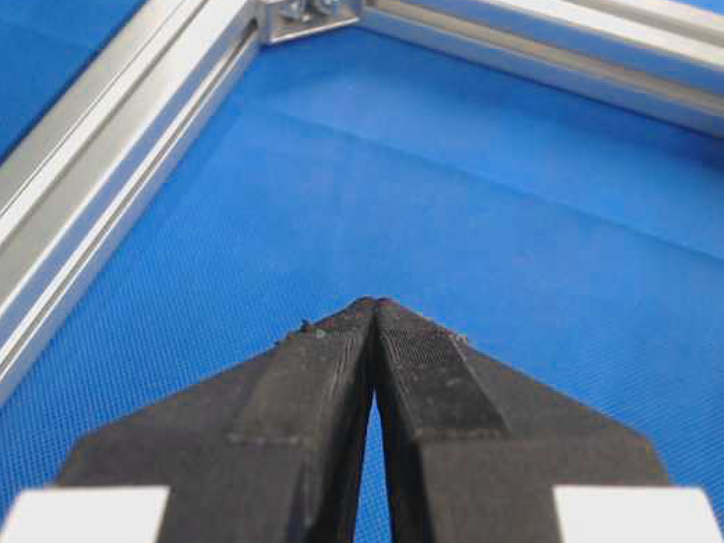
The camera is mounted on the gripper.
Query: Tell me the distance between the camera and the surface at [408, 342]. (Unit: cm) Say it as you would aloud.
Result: twelve centimetres
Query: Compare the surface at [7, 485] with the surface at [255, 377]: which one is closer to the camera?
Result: the surface at [255, 377]
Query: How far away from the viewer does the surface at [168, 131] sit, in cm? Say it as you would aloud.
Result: twenty-eight centimetres
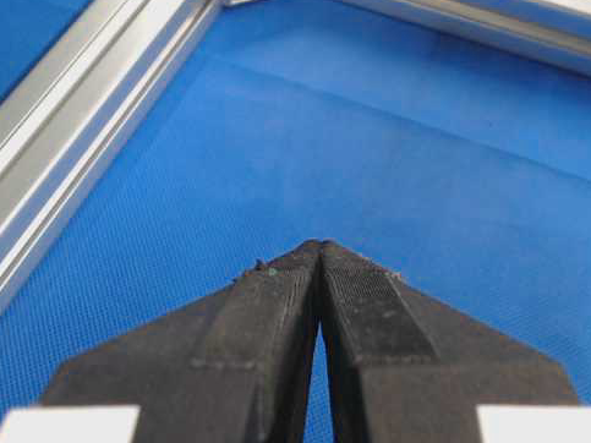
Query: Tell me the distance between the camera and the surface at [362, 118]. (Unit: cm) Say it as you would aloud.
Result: twenty-nine centimetres
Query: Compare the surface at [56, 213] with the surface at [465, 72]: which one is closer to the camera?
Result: the surface at [56, 213]
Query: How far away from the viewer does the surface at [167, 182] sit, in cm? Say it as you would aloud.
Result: twenty-seven centimetres
